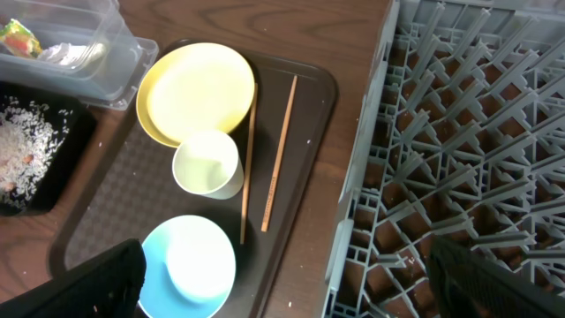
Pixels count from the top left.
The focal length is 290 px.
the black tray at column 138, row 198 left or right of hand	Left
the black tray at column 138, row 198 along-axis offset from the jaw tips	27.2 cm
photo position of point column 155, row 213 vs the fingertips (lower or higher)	Higher
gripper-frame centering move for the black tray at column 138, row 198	20.3 cm left, then 15.0 cm down
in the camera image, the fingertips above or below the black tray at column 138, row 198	Below
